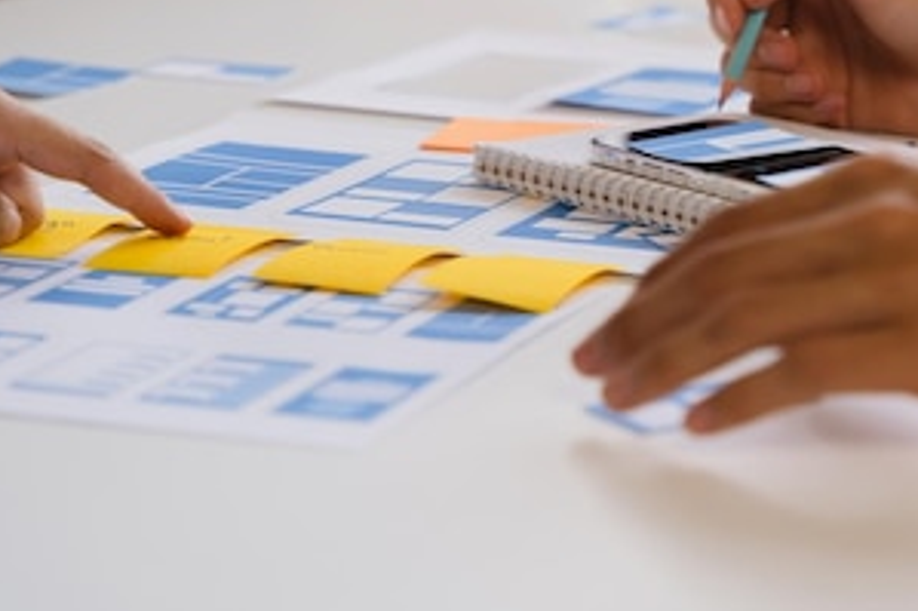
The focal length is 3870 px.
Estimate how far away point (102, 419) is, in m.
1.458
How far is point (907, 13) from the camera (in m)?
1.835
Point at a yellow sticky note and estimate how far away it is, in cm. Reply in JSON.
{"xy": [348, 265], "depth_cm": 160.5}
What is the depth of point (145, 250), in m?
1.633
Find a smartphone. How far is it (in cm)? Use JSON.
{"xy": [726, 148], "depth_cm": 172.4}
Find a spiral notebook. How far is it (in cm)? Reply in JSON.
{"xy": [600, 182], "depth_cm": 170.8}
